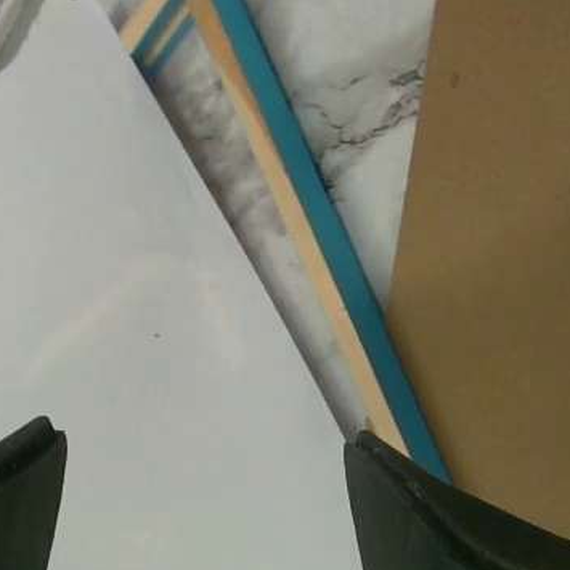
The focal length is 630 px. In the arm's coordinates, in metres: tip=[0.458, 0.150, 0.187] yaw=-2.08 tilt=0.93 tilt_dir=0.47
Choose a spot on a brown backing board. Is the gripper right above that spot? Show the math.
Brown backing board: at (562, 301)
Where the gripper would land: (528, 295)
Gap right in the image ≈ 0.013 m
Gap up in the image ≈ 0.001 m
Image right, in the arm's axes = (cos(yaw), sin(yaw)) = (cos(-2.08), sin(-2.08)) = (-0.487, -0.873)
Image up, in the arm's axes = (-sin(yaw), cos(yaw)) = (0.873, -0.487)
Move = gap right * image right + gap up * image up = 0.013 * (-0.487, -0.873) + 0.001 * (0.873, -0.487) = (-0.005, -0.012) m
Target = tip + move = (0.458, 0.150) + (-0.005, -0.012) = (0.453, 0.138) m
Distance to move = sqrt((-0.005)^2 + (-0.012)^2) = 0.013 m
Lined up (within 0.02 m)? 0.013 < 0.02, so yes
